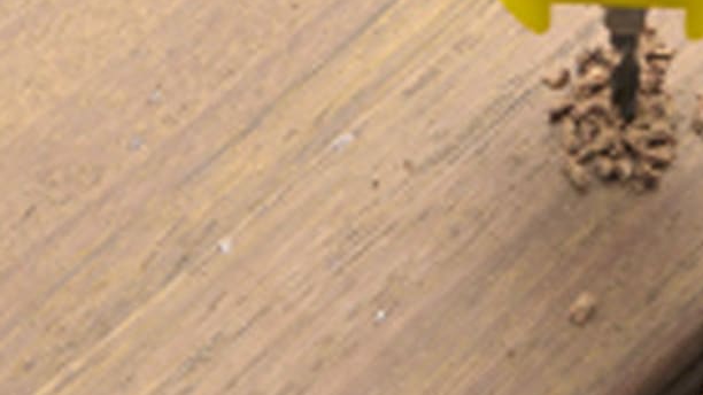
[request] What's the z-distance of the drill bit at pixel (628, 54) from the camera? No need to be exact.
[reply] approx. 13in
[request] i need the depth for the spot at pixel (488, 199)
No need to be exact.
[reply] approx. 13in
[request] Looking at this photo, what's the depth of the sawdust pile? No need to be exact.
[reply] approx. 13in
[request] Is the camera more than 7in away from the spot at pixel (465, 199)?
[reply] yes
